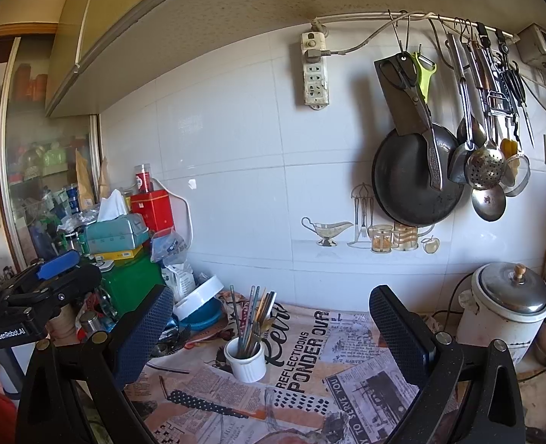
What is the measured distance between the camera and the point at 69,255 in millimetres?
183

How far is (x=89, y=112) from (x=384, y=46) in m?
1.124

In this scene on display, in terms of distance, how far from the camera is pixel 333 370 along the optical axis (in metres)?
0.472

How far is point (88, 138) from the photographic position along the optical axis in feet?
2.612

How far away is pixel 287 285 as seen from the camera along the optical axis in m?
0.681

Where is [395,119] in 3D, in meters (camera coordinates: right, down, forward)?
(0.245, -0.204, 0.390)

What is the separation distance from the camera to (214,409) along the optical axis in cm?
38.4

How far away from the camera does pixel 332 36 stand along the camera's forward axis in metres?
0.425

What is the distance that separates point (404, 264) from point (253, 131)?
526 mm

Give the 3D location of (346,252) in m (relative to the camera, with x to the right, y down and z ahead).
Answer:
(0.190, 0.078, 0.586)

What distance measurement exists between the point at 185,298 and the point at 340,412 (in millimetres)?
482

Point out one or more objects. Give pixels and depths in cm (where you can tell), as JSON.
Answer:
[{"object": "black pan", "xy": [415, 184], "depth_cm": 41.0}, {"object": "white rice cooker", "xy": [505, 305]}, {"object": "small white cup", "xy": [247, 363], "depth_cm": 43.4}, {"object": "blue-and-white bowl", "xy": [198, 303], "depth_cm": 59.7}]

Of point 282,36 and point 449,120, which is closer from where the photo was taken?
point 449,120

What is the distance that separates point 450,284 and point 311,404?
47.2 centimetres

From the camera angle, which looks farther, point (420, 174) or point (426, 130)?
point (420, 174)

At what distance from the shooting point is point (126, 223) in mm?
607

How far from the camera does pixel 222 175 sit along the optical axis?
65.4 centimetres

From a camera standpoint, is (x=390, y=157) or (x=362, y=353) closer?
(x=390, y=157)
